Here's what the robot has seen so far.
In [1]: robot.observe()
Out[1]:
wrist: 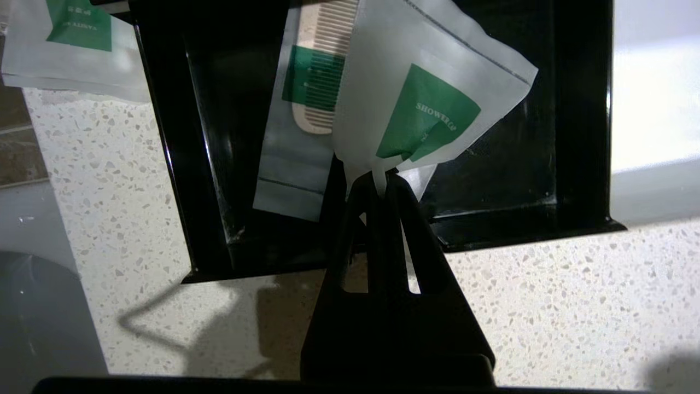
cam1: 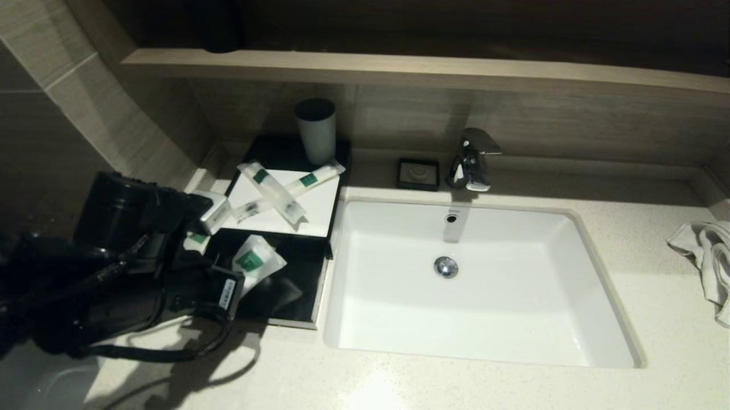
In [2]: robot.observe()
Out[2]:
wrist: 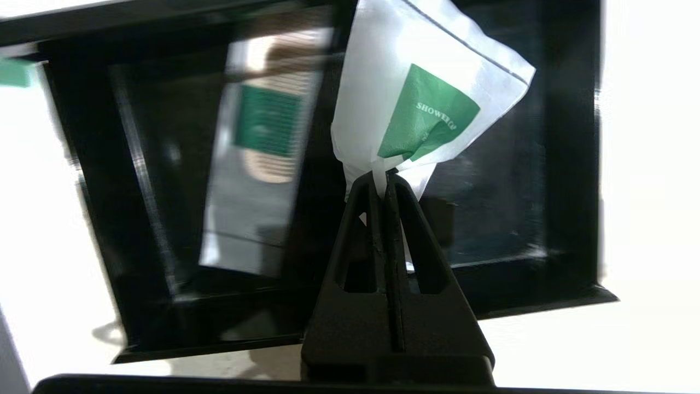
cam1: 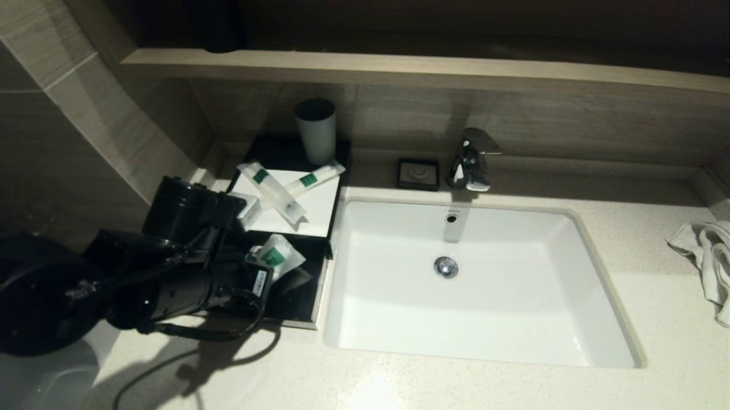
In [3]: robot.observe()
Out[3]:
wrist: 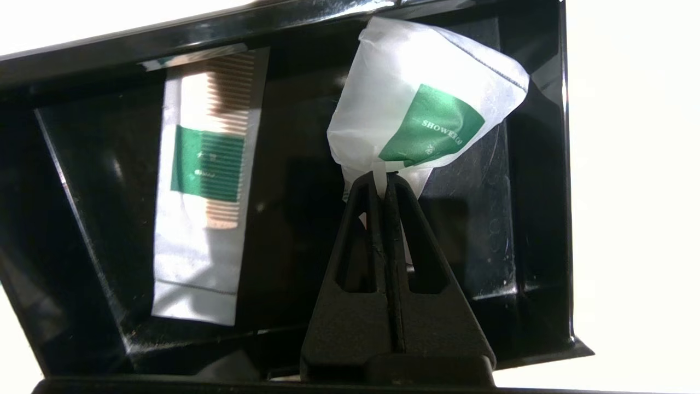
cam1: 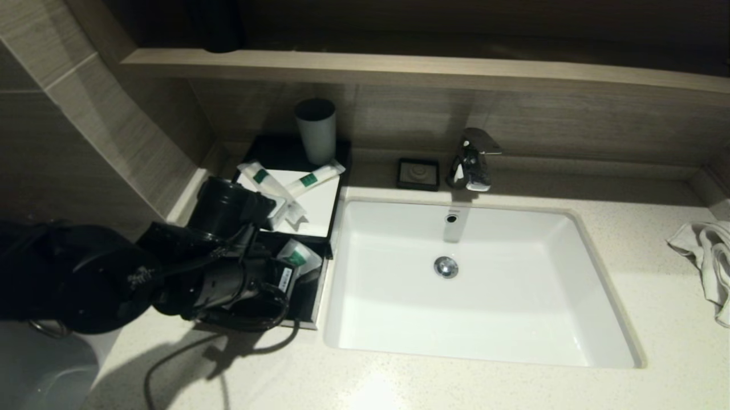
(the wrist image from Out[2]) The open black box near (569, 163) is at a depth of 154 mm.
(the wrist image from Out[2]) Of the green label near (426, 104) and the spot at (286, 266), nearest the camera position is the green label near (426, 104).
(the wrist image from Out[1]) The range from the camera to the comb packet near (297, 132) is 194 mm.
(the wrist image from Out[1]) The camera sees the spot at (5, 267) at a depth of 530 mm.
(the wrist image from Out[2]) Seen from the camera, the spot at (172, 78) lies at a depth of 163 mm.
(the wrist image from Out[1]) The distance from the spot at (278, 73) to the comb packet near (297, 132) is 32 mm.
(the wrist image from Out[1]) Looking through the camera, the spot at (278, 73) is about 188 mm away.
